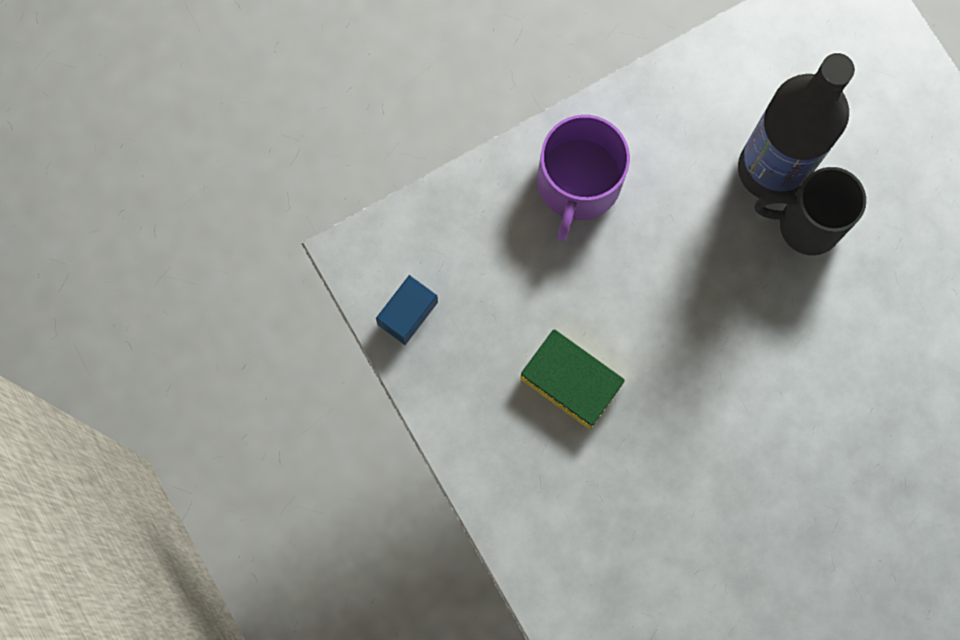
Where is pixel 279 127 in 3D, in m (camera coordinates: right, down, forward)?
(-0.309, -0.297, 2.436)

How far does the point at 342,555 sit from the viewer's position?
2.307m

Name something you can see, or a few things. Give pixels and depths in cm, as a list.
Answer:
- block (407,310): 162.7 cm
- bottle (797,129): 149.8 cm

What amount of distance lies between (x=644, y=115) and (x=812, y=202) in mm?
203

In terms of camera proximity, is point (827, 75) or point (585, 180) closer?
point (827, 75)

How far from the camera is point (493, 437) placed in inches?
64.62

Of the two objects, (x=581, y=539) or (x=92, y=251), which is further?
(x=92, y=251)

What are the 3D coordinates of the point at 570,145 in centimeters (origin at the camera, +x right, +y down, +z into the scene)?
(9.8, -18.8, 170.1)

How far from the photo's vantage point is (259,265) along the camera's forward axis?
2.392 m

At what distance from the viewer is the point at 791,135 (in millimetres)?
1507

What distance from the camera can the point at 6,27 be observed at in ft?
8.081

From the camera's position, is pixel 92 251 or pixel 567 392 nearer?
pixel 567 392

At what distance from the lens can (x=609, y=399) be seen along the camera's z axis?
1.618 metres

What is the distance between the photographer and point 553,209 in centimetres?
168.5

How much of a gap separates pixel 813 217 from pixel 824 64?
1.009 feet

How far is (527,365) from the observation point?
5.328ft

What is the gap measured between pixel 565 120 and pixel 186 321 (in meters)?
0.938

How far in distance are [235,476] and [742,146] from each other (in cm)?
98.8
